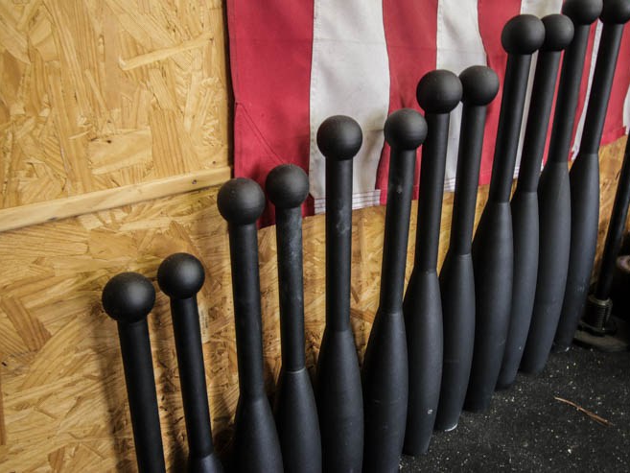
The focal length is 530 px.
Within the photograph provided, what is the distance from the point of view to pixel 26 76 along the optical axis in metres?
0.65

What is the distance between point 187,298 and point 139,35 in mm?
371

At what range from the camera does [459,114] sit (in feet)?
3.57

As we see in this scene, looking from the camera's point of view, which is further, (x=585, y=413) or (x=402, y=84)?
(x=585, y=413)

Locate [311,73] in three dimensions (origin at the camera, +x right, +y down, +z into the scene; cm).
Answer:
(-1, -27, 87)

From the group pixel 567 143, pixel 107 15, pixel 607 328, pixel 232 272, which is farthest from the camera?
pixel 607 328

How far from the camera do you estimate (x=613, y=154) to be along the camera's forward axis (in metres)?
1.61

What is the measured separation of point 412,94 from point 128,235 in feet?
1.89

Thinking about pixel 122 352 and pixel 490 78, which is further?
pixel 490 78

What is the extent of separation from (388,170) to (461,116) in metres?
0.19

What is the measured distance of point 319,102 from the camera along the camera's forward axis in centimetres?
89

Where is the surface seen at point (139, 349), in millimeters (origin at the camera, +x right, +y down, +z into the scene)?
(-254, 164, 763)

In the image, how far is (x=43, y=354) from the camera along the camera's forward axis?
0.77 m

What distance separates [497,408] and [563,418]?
148 mm

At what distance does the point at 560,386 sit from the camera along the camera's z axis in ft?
4.50

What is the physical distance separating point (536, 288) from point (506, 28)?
24.1 inches

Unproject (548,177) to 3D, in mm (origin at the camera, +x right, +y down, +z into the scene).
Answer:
(528, -132, 1205)

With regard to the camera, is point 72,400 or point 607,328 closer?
point 72,400

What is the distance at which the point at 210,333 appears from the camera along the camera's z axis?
950 mm

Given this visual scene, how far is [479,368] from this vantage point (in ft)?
4.02

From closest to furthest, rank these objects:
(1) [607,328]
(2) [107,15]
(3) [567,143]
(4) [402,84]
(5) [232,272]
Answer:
(2) [107,15], (5) [232,272], (4) [402,84], (3) [567,143], (1) [607,328]

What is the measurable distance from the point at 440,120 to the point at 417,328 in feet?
1.35

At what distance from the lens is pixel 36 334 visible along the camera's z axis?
2.47 feet
